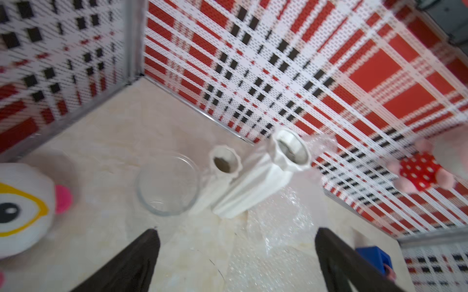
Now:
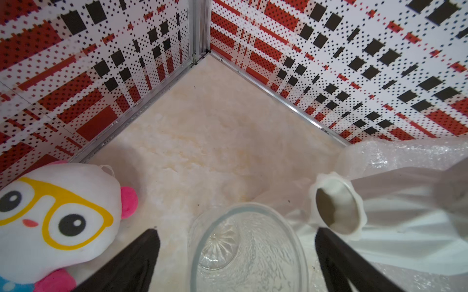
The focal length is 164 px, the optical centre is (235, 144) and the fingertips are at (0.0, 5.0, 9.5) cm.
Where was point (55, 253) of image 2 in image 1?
out of view
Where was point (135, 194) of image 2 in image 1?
[69, 194]
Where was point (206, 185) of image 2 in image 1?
[143, 182]
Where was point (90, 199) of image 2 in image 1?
[24, 190]
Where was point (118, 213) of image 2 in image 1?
[52, 206]
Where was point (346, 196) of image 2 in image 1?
[233, 158]
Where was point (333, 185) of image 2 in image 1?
[226, 153]
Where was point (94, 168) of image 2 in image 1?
[25, 166]
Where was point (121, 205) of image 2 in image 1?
[55, 199]
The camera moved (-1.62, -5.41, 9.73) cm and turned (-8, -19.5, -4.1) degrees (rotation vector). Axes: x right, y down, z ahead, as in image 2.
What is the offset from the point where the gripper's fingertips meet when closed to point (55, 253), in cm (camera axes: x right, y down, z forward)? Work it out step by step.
Match in image 1: out of view, so can't triangulate
Depth by eye ≈ 16.2 cm
Right of the camera ≈ -17.9 cm
Down from the camera ≈ 10.1 cm
Offset = (right, down, depth) − fingertips = (-17.9, 10.1, 16.2) − (0.0, 5.0, 9.5) = (-17.9, 5.1, 6.7) cm
Between the fingers? no
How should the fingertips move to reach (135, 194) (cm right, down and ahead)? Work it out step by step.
Match in image 1: (69, 194)
Lens distortion: small
Corrected for the turn = (69, 194) rotated by (8, 19.5, 4.1) degrees = (156, 154)
Parallax in y = 154 − 194 = -40 px
Pixels from centre = 154 − 144 = 10 px
Depth = (focal length × move down − pixels from centre × move ahead) ÷ parallax = (164 × (-5.41) − 10 × 9.73) ÷ (-40) = (-887.24 − 97.3) ÷ (-40) = -984.54 ÷ (-40) = 24.6 cm
Right of the camera ≈ -15.1 cm
Down from the camera ≈ 7.1 cm
Offset = (right, down, depth) − fingertips = (-15.1, 7.1, 24.6) − (0.0, 5.0, 9.5) = (-15.1, 2.1, 15.1) cm
Between the fingers? no
